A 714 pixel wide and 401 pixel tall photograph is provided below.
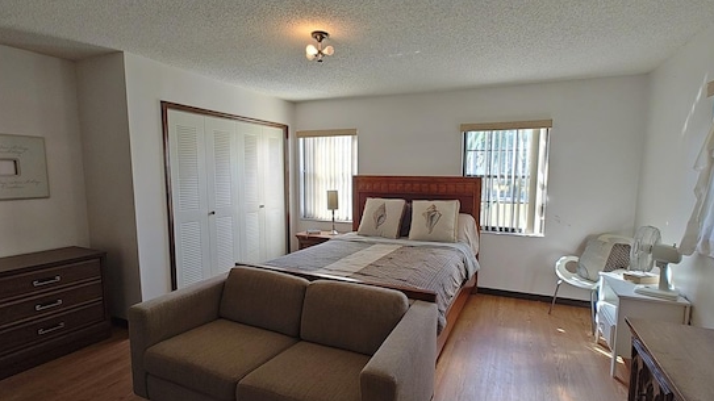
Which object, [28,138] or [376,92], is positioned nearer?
[28,138]

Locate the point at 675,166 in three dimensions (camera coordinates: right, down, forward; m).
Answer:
(2.39, -0.25, 2.55)

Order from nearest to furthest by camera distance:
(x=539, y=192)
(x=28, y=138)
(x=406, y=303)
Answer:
1. (x=406, y=303)
2. (x=28, y=138)
3. (x=539, y=192)

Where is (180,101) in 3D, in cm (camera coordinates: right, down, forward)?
(-166, -93, 344)

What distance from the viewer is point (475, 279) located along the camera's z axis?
3.89 metres

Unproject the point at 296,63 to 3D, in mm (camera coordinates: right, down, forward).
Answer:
(-526, -1202, 3166)

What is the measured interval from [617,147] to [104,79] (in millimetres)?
4675

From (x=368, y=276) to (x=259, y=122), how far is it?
9.08 ft

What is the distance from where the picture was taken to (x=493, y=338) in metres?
2.86

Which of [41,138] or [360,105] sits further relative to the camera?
[360,105]

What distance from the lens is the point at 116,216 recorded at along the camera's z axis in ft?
10.3

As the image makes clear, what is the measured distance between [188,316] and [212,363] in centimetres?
50

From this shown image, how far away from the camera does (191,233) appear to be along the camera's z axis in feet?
11.8

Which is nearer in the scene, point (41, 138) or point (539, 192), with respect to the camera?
point (41, 138)

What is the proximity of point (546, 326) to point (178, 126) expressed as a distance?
12.7ft

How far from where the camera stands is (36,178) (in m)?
2.97

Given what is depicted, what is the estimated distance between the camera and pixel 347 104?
4613 mm

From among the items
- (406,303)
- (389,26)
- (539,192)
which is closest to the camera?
(406,303)

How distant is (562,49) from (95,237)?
424 centimetres

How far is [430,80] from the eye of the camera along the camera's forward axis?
142 inches

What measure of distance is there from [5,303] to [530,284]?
4.46 m

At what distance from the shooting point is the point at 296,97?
4.62 metres

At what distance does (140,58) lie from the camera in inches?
120
